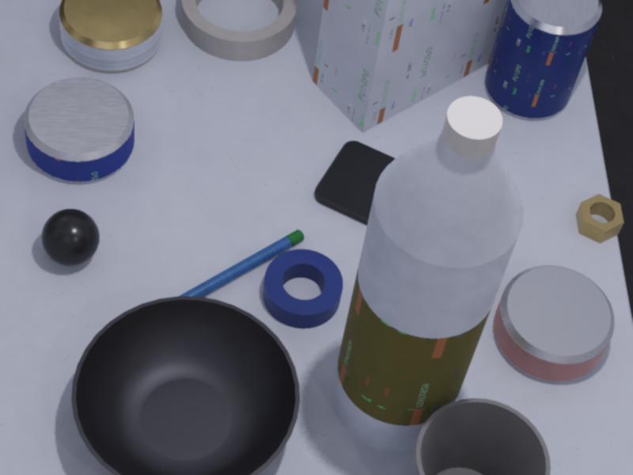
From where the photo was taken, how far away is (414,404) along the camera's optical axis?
89.2 centimetres

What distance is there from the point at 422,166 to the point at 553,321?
0.28 m

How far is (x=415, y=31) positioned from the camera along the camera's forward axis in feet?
3.44

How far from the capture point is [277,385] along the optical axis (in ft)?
3.09

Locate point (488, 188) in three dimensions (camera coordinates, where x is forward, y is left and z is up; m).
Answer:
(0.744, -0.095, 0.027)

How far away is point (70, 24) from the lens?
43.53 inches

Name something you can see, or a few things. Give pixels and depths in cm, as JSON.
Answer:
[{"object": "can", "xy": [111, 32], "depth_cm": 110.5}]

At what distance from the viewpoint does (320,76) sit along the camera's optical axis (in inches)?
44.32

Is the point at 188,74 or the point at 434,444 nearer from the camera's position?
the point at 434,444

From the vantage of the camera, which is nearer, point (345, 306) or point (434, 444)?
point (434, 444)

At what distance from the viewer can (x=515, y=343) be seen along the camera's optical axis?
0.98 meters

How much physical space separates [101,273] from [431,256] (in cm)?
33.9

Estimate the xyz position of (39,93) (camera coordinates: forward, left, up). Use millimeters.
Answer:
(1060, 217, 113)

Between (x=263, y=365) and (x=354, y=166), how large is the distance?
208 millimetres

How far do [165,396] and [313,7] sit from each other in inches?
16.11

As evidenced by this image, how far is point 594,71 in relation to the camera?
2482 millimetres

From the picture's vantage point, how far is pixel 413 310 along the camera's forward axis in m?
0.80

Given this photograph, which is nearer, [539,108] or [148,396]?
[148,396]
